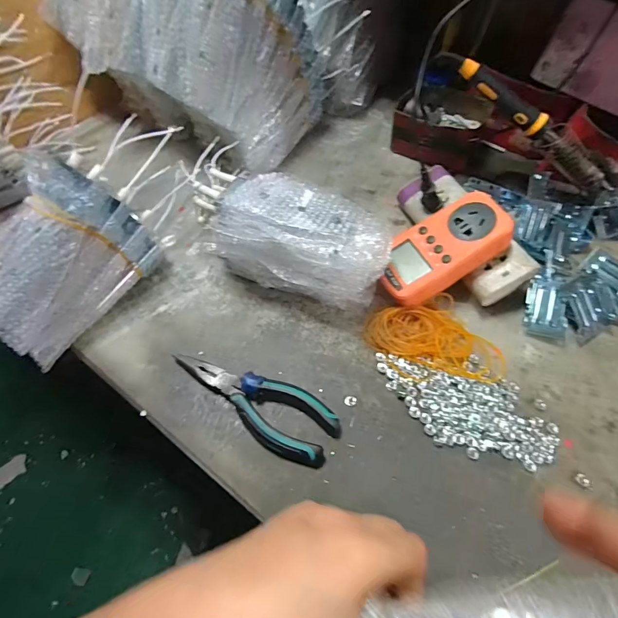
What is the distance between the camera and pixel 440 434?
1.056ft

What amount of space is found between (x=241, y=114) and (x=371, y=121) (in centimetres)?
22.9

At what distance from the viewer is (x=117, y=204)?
0.334 meters

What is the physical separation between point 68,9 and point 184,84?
203mm

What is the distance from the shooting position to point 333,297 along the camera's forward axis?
13.73 inches

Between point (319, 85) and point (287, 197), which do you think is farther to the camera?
point (319, 85)

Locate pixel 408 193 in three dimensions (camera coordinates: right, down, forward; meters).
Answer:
(0.116, -0.135, 0.443)

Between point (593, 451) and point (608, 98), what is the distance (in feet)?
1.215

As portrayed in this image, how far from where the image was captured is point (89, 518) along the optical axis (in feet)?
3.299

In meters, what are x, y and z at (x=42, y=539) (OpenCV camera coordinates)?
(-0.685, 0.592, 0.969)

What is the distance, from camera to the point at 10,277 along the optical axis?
31.6 centimetres

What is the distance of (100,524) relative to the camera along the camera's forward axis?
3.286 feet

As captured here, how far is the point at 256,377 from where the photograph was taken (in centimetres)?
33.3

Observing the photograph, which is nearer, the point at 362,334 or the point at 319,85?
the point at 362,334

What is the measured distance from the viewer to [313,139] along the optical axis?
1.765 ft

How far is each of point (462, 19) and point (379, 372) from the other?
461mm

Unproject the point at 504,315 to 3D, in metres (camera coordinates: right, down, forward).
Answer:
(0.202, 0.007, 0.390)

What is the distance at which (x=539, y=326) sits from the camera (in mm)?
371

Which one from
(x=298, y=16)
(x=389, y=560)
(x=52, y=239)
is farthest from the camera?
(x=298, y=16)

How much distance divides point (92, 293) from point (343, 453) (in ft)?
0.894

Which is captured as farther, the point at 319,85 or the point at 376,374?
the point at 319,85

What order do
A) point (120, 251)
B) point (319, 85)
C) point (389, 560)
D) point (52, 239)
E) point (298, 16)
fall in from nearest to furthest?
point (389, 560) < point (52, 239) < point (120, 251) < point (298, 16) < point (319, 85)

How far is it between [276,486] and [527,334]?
28.0 centimetres
